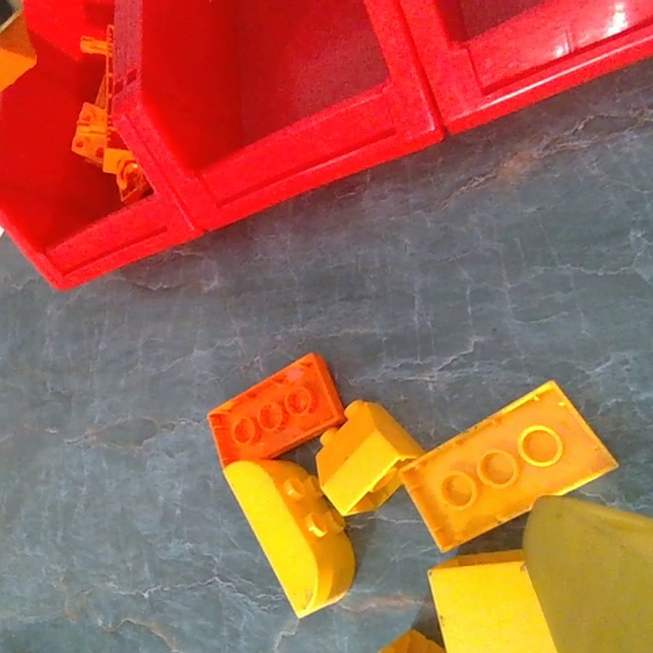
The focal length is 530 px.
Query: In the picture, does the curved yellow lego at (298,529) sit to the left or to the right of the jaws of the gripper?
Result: Right.
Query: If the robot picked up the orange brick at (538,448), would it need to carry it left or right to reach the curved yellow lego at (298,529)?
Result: Left.
